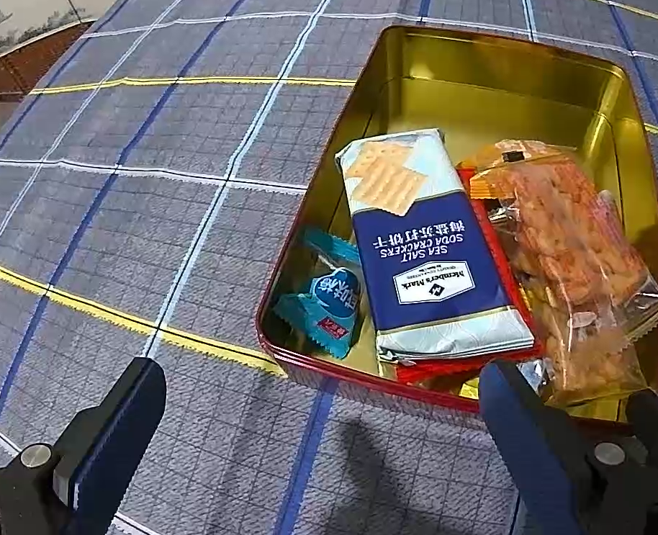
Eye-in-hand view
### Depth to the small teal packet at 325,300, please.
It's 20.3 cm away.

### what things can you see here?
i can see an open tin, several snack packets, a checked cloth and two gripper fingers.

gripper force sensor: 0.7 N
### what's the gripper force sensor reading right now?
the gripper force sensor reads 0.7 N.

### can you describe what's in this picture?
a gold-coloured tin with a few packaged snacks sits on a grey checked cloth, with two dark gripper fingers at the bottom of the view.

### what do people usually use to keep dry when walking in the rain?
an umbrella or raincoat

